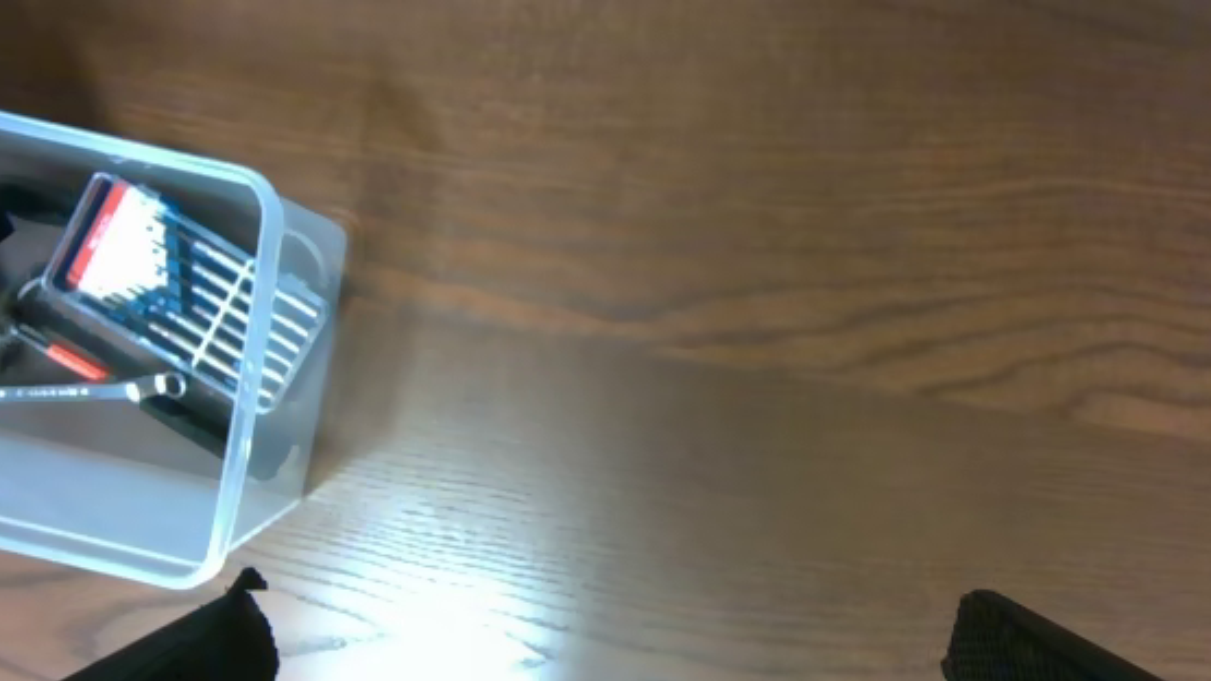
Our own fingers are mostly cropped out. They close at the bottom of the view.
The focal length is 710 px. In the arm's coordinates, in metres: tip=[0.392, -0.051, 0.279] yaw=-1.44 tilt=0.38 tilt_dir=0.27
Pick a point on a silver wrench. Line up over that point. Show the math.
Silver wrench: pixel (166, 383)
Going straight down, the gripper lands at: (636, 424)
Error right in the image ≈ -0.258 m
Error up in the image ≈ 0.022 m
Image right, in the arm's axes = (cos(yaw), sin(yaw)) = (cos(-1.44), sin(-1.44)) = (0.130, -0.991)
Image up, in the arm's axes = (-sin(yaw), cos(yaw)) = (0.991, 0.130)
Move = error right * image right + error up * image up = -0.258 * (0.130, -0.991) + 0.022 * (0.991, 0.130) = (-0.012, 0.259) m
Target = tip + move = (0.392, -0.051) + (-0.012, 0.259) = (0.380, 0.208) m
Distance to move = sqrt((-0.012)^2 + 0.259^2) = 0.259 m
Lined up to begin with (within 0.02 m)? 0.259 >= 0.02, so no
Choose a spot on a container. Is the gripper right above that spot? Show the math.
Container: pixel (70, 483)
Going straight down, the gripper lands at: (636, 424)
Error right in the image ≈ -0.332 m
Error up in the image ≈ -0.038 m
Image right, in the arm's axes = (cos(yaw), sin(yaw)) = (cos(-1.44), sin(-1.44)) = (0.130, -0.991)
Image up, in the arm's axes = (-sin(yaw), cos(yaw)) = (0.991, 0.130)
Move = error right * image right + error up * image up = -0.332 * (0.130, -0.991) + (-0.038) * (0.991, 0.130) = (-0.081, 0.324) m
Target = tip + move = (0.392, -0.051) + (-0.081, 0.324) = (0.311, 0.273) m
Distance to move = sqrt((-0.081)^2 + 0.324^2) = 0.334 m
Lined up (within 0.02 m)? 0.334 >= 0.02, so no
